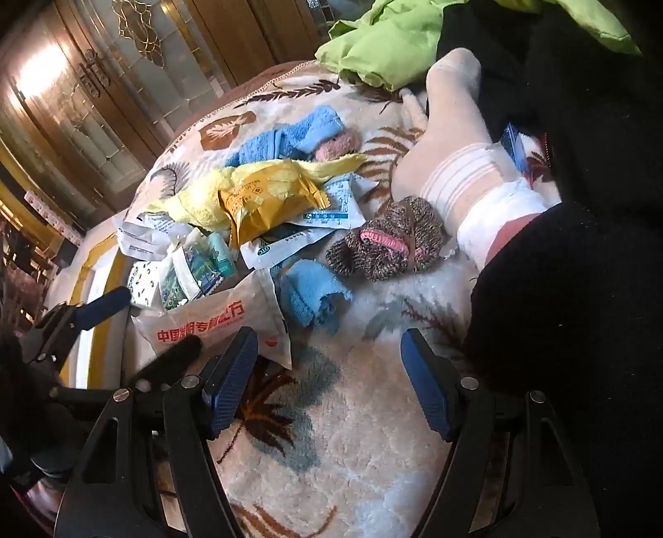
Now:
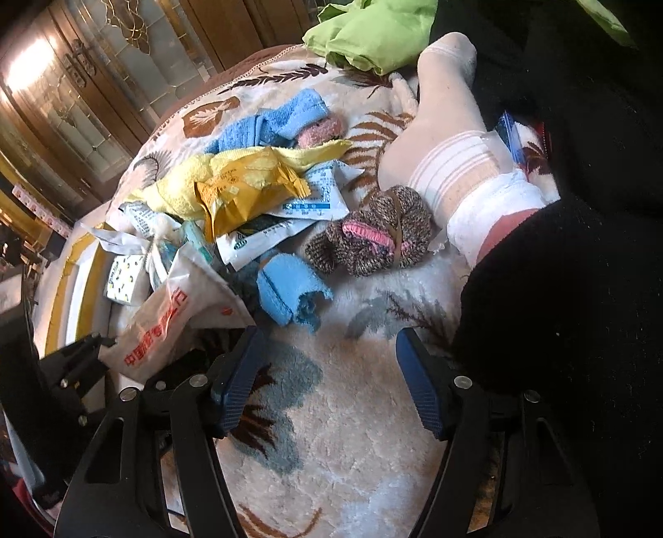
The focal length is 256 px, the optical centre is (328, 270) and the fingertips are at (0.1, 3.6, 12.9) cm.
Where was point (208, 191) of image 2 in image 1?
[233, 200]
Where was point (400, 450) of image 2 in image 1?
[415, 446]
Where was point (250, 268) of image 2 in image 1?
[272, 272]
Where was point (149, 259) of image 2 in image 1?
[171, 265]
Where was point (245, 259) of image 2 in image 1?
[268, 264]
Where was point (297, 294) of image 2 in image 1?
[319, 296]
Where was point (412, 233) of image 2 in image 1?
[424, 240]
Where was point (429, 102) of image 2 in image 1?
[437, 117]
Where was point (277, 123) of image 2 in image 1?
[295, 138]
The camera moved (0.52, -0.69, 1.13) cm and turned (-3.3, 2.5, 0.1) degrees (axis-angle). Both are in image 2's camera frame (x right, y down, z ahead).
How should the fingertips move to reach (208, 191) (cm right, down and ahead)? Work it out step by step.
In image 1: (233, 200)
Lens distortion: too large to triangulate
Depth by eye ≈ 15.6 cm
Right of the camera ≈ -8.3 cm
Down from the camera ≈ -5.4 cm
Offset = (right, down, depth) - fingertips = (-8.3, -5.4, 15.6) - (0.1, 3.6, 12.9) = (-8.4, -9.0, 2.7) cm
Between the fingers? no
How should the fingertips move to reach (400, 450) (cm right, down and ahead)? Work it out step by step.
In image 1: (415, 446)
Lens distortion: significant, but it mostly cancels in the depth
Without the rotation = (415, 446) rotated by (3.3, -2.5, -0.1) degrees = (400, 423)
Shift in y = 423 - 450 = -27 px
Pixels from centre = 423 - 270 = 153 px
Depth = (focal length · move down - pixels from centre · move ahead) / shift = (256 · (-0.69) - 153 · 1.13) / (-27) = (-176.64 - 172.89) / (-27) = -349.53 / (-27) = 12.9 cm
Right of the camera ≈ 4.7 cm
Down from the camera ≈ 11.5 cm
Offset = (right, down, depth) - fingertips = (4.7, 11.5, 12.9) - (0.1, 3.6, 12.9) = (4.6, 7.9, 0.0) cm
Between the fingers? no
